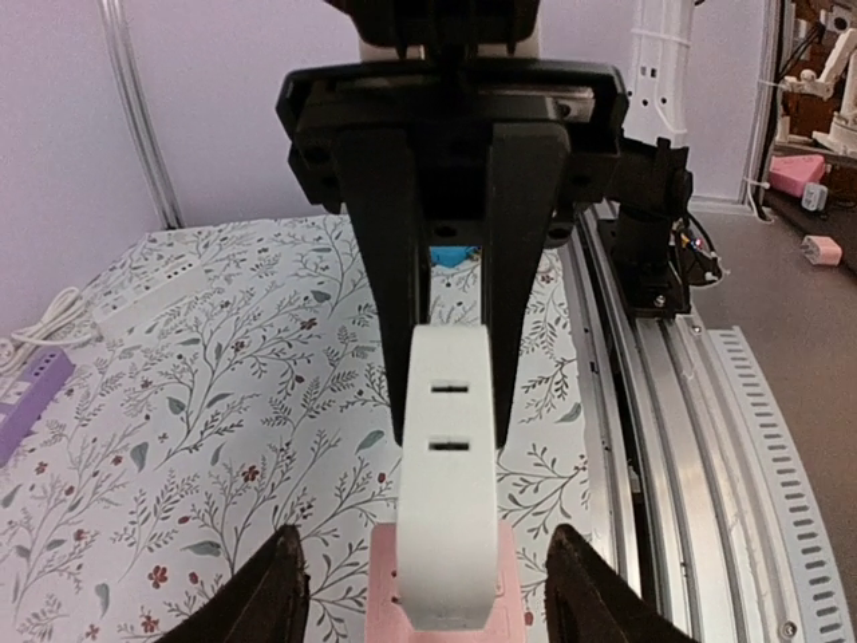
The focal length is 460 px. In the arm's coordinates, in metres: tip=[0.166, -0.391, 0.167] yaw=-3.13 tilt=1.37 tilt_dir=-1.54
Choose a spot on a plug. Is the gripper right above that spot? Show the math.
Plug: pixel (449, 496)
Where the gripper would land: (425, 551)
Offset right in the image ≈ 0.006 m
Offset up in the image ≈ -0.005 m, ignoring height (the point only appears above the landing spot because of the viewpoint)
Image right, in the arm's axes = (cos(yaw), sin(yaw)) = (cos(-3.13), sin(-3.13)) = (-1.000, -0.012)
Image up, in the arm's axes = (-sin(yaw), cos(yaw)) = (0.012, -1.000)
Move = offset right × image right + offset up × image up = 0.006 × (-1.000, -0.012) + (-0.005) × (0.012, -1.000) = (-0.006, 0.005) m
Goal = tip + move = (0.166, -0.391) + (-0.006, 0.005) = (0.160, -0.386) m
Distance to move = √((-0.006)² + 0.005²) = 0.008 m
Lined up (within 0.02 m)? 0.008 < 0.02, so yes
